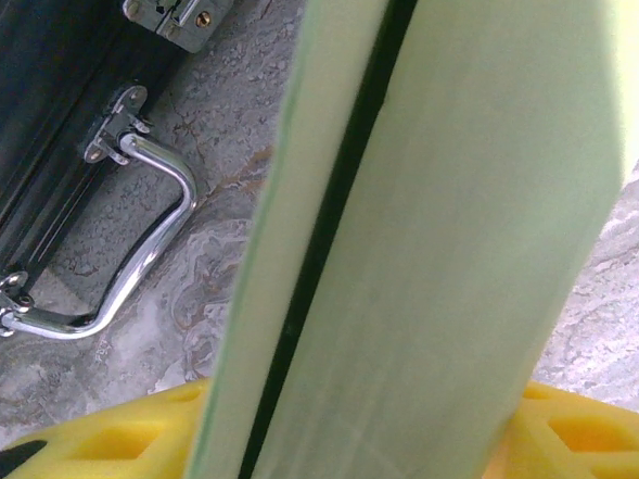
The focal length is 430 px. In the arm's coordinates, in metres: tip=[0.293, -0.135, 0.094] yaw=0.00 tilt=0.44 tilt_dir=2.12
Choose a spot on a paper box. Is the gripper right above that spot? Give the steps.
Paper box: at (450, 249)
Going straight down, the gripper lands at: (353, 397)
Error right in the picture ~ 0.021 m
Error up in the picture ~ 0.036 m
Picture right, in the arm's axes = (cos(yaw), sin(yaw)) = (cos(0.00), sin(0.00)) = (1.000, 0.000)
Picture up, in the arm's axes = (-sin(yaw), cos(yaw)) = (0.000, 1.000)
Move = error right * picture right + error up * picture up = 0.021 * (1.000, 0.000) + 0.036 * (0.000, 1.000) = (0.021, 0.036) m
Goal = tip + move = (0.293, -0.135) + (0.021, 0.036) = (0.314, -0.099) m
Distance to move = sqrt(0.021**2 + 0.036**2) = 0.042 m
Lined up (within 0.02 m)? 0.042 >= 0.02, so no
